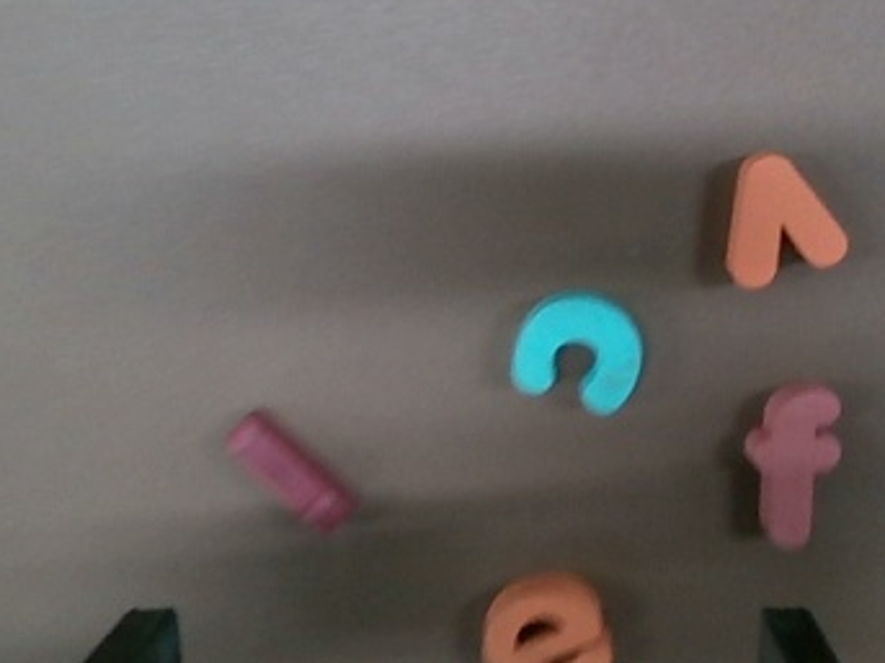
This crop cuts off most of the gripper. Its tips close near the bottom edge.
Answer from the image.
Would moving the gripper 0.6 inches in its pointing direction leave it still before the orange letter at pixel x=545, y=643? yes
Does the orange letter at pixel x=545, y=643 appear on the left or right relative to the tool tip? right
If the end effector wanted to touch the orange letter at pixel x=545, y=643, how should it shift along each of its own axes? right 0.5 inches, then down 0.8 inches, then forward 1.5 inches
